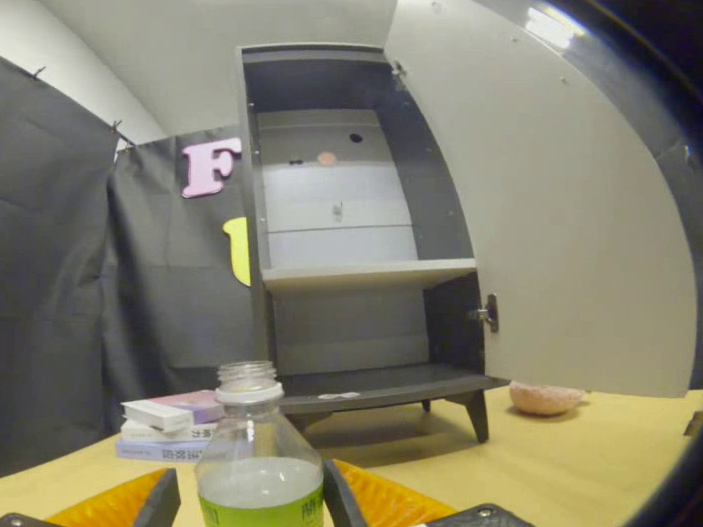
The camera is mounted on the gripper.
Prompt: how far away is the grey cabinet at (355, 236) from the surface at (62, 399)
Reply in plain English.
Response: The estimated distance from the grey cabinet at (355, 236) to the surface at (62, 399) is 65.9 centimetres.

Prompt: From the camera's point of view, which is nearer: the surface at (148, 307) or the surface at (282, 239)? Reply in plain English.
Response: Of the surface at (148, 307) and the surface at (282, 239), the camera is closer to the surface at (282, 239).

Prompt: I'd like to know the distance between the surface at (493, 378) and the surface at (233, 477). Reply in plain English.
Response: The direct distance between the surface at (493, 378) and the surface at (233, 477) works out to 28.4 centimetres.

